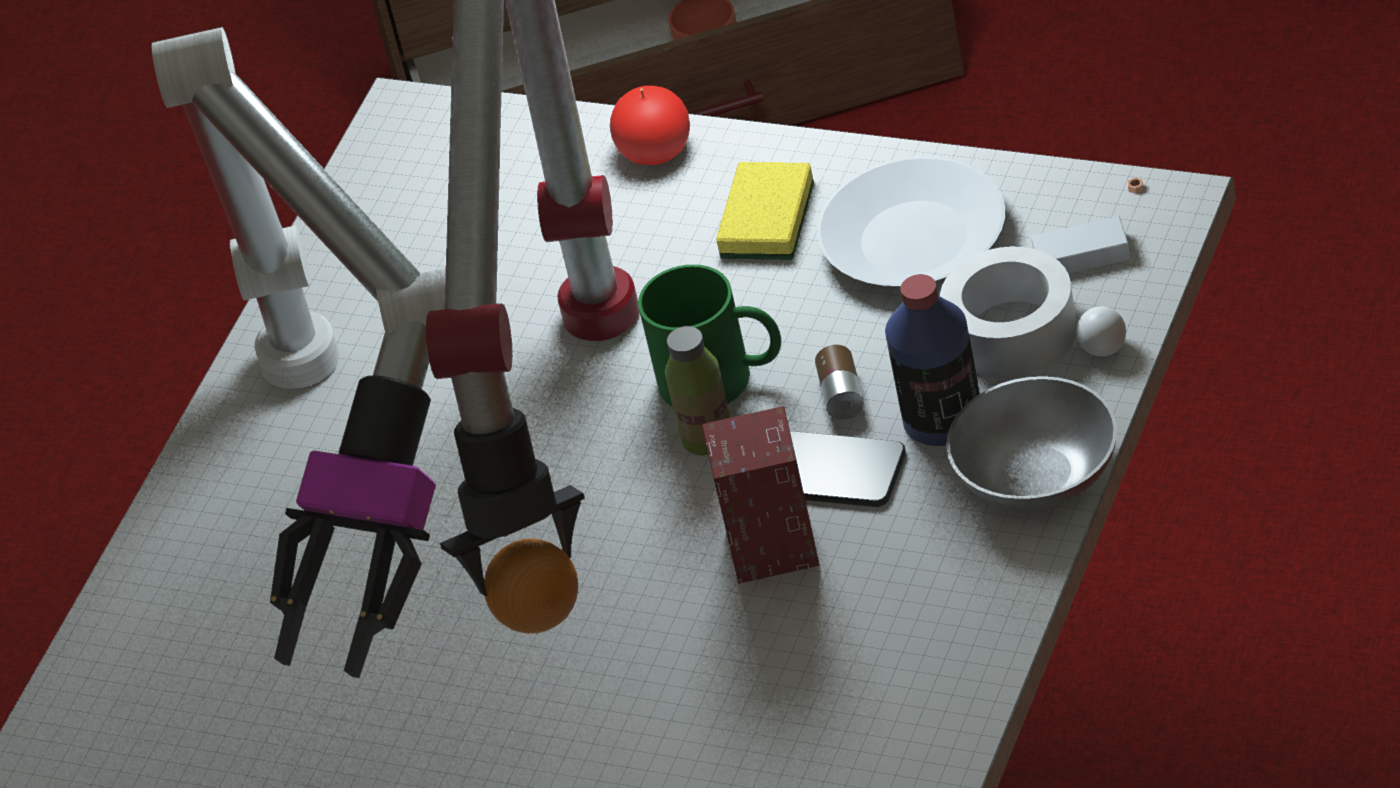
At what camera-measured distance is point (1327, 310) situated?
5.394m

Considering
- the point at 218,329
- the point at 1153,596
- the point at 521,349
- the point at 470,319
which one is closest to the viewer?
the point at 470,319

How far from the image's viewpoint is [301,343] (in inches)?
179.51

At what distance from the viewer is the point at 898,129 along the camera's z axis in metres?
5.711

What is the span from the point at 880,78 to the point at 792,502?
1.528 m

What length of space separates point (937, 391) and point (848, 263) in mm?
243

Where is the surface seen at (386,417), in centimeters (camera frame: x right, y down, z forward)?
(-25.3, 1.9, 417.2)

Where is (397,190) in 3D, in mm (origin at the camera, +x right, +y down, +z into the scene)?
(-278, -187, 4748)

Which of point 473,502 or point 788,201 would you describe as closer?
point 473,502

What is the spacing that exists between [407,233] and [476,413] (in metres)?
0.759

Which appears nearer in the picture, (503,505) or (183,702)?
(503,505)

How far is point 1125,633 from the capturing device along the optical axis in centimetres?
511.6

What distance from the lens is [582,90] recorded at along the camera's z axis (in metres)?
5.627

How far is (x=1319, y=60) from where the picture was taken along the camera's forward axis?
5.676 metres

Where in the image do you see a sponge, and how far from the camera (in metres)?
(765, 210), 4.607 metres

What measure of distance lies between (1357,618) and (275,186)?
137.2 centimetres

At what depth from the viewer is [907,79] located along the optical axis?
5.728 meters

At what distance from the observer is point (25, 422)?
18.399 ft
